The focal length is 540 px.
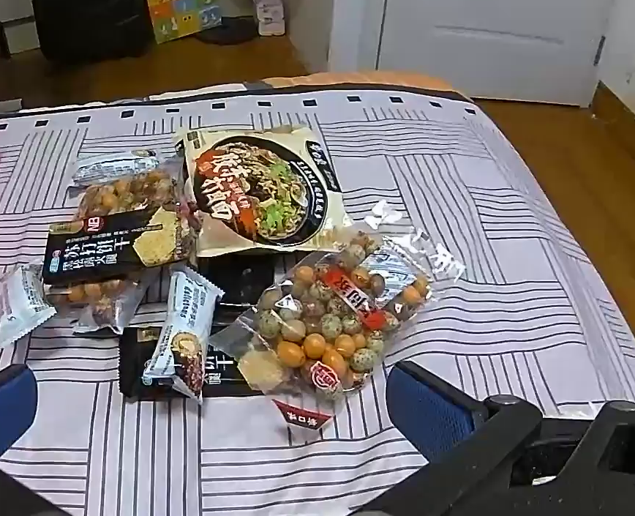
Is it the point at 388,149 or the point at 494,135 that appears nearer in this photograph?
the point at 388,149

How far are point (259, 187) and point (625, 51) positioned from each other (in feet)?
5.276

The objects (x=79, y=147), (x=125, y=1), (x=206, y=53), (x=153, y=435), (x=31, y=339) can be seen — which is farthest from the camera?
(x=206, y=53)

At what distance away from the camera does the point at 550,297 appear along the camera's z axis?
0.457 metres

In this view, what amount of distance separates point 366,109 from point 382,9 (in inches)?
34.59

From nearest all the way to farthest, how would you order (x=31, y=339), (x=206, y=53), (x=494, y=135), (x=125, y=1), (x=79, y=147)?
(x=31, y=339), (x=79, y=147), (x=494, y=135), (x=125, y=1), (x=206, y=53)

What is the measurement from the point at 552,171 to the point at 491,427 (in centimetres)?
150.6

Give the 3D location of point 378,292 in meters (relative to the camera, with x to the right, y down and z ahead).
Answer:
(0.046, 0.026, 0.410)

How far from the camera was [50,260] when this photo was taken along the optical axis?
0.368 metres

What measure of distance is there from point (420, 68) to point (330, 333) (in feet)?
4.303

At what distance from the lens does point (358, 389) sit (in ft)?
1.224

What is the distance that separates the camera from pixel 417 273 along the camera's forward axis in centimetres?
43.0

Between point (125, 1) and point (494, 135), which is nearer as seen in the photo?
point (494, 135)

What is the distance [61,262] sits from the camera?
0.366 meters

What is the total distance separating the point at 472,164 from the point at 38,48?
65.72 inches

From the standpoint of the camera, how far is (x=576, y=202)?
1.344 metres

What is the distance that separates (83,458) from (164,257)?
14.9 cm

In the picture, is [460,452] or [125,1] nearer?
[460,452]

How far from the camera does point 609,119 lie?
1.632 m

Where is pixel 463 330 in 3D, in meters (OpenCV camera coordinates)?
(0.115, 0.056, 0.415)

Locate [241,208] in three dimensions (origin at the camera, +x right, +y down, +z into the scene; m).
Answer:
(-0.060, -0.039, 0.427)

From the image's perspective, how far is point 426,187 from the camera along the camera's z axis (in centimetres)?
53.5

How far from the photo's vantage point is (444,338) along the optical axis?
1.333ft
